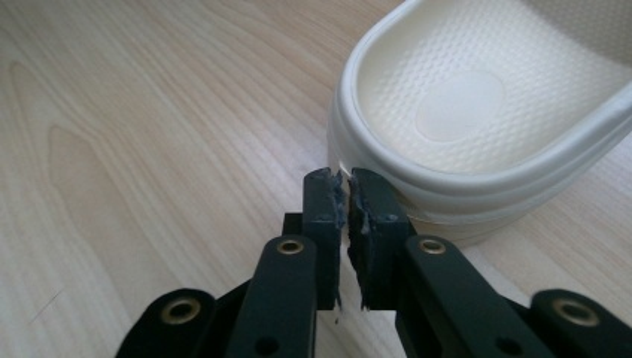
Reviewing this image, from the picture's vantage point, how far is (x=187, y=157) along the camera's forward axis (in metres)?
0.15

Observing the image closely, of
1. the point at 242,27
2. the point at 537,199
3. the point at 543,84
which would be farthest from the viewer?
the point at 242,27

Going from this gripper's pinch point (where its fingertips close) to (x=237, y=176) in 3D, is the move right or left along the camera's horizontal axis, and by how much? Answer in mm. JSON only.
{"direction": "left", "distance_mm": 44}

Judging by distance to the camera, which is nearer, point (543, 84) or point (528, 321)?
point (528, 321)

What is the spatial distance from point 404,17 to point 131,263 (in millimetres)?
163

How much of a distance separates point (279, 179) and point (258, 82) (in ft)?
0.19

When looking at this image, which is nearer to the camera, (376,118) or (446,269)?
(446,269)

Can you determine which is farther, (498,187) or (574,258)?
(574,258)

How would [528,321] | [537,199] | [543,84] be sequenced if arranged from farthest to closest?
[543,84] → [537,199] → [528,321]

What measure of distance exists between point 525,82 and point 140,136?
0.627ft

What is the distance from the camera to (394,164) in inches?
3.79

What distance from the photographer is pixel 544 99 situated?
0.15 meters

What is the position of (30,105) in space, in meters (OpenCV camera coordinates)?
(-0.151, -0.039, 0.171)

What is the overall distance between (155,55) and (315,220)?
0.16m

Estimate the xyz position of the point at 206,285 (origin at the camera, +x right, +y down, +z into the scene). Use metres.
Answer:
(-0.043, 0.042, 0.128)

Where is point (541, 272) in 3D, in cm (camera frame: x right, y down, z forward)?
(8.9, 3.7, 12.6)

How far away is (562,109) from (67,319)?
226 millimetres

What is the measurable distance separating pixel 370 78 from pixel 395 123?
0.84 inches

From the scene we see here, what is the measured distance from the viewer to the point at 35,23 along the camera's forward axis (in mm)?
198

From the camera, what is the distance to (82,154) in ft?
0.51

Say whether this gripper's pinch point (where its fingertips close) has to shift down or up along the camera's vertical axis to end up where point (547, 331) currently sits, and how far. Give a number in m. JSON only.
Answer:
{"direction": "down", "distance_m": 0.019}

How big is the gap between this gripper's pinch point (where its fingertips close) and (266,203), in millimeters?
43

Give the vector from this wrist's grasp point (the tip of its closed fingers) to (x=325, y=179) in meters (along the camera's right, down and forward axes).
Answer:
(-0.006, -0.006, -0.016)

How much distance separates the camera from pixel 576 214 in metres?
0.14

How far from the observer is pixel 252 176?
5.83 inches

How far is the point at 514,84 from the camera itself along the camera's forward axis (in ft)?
0.51

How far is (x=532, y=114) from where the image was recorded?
143 mm
